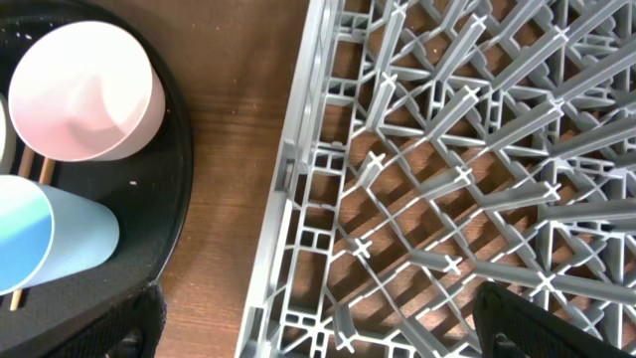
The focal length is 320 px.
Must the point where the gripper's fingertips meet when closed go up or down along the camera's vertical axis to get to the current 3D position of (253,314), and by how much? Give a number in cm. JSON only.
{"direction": "down", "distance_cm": 4.4}

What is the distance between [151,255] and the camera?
0.284 metres

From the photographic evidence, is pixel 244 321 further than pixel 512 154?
No

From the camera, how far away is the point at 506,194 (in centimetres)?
23.4

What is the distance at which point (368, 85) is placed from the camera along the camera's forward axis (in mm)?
297

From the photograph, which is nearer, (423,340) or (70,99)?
(423,340)

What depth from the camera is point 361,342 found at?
26.4 cm

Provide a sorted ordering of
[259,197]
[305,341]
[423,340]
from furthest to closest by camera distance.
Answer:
[259,197] → [305,341] → [423,340]

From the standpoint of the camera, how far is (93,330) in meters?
0.066

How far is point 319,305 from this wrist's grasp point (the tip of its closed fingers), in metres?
0.178

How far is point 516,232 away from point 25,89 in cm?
42.4

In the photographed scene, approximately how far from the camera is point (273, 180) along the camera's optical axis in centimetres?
19.0

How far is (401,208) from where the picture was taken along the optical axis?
26.9 cm

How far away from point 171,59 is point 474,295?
0.358 m

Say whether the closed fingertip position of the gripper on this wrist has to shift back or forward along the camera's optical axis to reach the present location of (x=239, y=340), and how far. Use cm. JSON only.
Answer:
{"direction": "forward", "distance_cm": 8.2}

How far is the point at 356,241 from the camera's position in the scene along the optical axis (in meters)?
0.261

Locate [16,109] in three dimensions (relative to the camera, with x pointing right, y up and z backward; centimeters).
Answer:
(-24.6, 5.6, -26.3)

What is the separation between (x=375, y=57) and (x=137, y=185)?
24.9 cm

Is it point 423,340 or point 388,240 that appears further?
point 388,240

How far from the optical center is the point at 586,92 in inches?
11.18

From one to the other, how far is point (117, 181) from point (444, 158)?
0.300 metres

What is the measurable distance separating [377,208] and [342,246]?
0.046 meters

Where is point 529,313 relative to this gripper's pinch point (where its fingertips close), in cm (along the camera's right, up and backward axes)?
(4.8, 0.4, 2.3)

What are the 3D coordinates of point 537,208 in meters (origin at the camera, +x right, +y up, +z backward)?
(0.193, -0.026, -0.279)

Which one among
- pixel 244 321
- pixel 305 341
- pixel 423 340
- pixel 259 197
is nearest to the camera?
pixel 244 321

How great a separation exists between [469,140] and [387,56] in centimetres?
10.1

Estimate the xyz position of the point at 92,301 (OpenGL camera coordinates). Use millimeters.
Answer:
(-194, -108, -279)
